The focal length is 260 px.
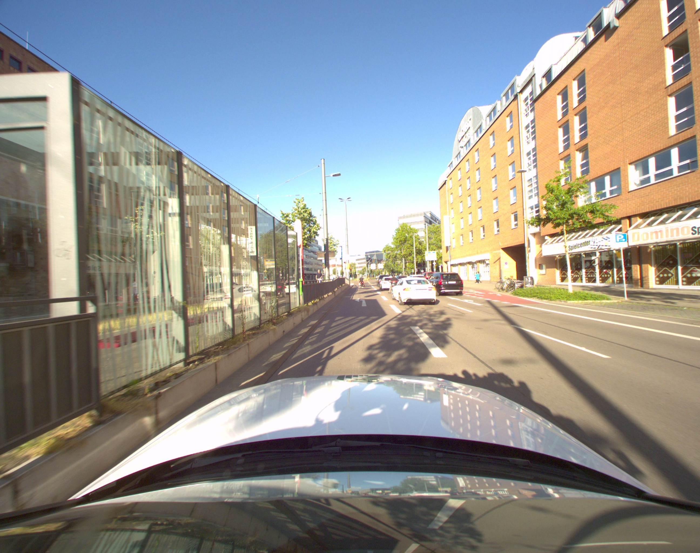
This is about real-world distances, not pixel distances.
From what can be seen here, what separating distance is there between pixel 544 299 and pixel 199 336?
17453mm

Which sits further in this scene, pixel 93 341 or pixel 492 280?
pixel 492 280

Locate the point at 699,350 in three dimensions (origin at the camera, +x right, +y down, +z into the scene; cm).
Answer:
(669, 145, 509)

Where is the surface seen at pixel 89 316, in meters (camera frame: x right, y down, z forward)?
(-2.04, 0.31, 2.02)

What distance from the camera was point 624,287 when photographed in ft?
59.0

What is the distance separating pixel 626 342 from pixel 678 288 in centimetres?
1577

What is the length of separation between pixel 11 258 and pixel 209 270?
35.2m

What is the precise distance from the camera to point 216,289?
13.8 feet

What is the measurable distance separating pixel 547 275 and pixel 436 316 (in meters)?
22.4

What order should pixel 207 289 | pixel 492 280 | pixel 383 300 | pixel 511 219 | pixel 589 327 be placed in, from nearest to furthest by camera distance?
pixel 207 289
pixel 589 327
pixel 383 300
pixel 511 219
pixel 492 280

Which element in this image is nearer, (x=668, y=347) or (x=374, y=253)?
(x=668, y=347)

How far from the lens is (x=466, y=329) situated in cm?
743

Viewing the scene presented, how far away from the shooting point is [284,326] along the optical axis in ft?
21.7

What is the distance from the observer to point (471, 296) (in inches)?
718

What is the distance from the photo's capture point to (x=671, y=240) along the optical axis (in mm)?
14203

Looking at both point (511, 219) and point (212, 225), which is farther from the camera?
point (511, 219)

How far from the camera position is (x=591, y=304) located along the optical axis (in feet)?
40.7

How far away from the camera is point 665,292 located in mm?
14194

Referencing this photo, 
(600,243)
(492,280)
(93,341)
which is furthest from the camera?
(492,280)

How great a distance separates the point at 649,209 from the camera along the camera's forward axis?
51.3 ft

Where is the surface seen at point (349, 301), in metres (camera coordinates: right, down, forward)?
(-0.35, 1.62, 16.13)

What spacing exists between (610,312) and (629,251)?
12.3 meters

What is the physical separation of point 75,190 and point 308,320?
681 cm
